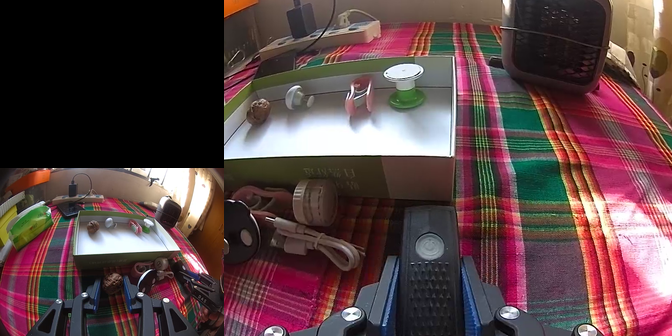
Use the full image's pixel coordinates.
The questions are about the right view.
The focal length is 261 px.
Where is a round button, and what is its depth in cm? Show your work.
Location: (430, 246)
Edges: (415, 246), (444, 246)
Apparent span = 444 − 415 = 29 px
Physical span ≈ 1.3 cm
Distance = focal length × physical span ÷ apparent span = 261 × 1.3 ÷ 29 = 11.7 cm
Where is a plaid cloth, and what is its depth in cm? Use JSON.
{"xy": [577, 177], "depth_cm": 16.2}
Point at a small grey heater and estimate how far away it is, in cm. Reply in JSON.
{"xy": [555, 29], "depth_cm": 19.1}
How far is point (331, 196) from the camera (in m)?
0.14
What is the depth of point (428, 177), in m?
0.14
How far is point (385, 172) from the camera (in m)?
0.14
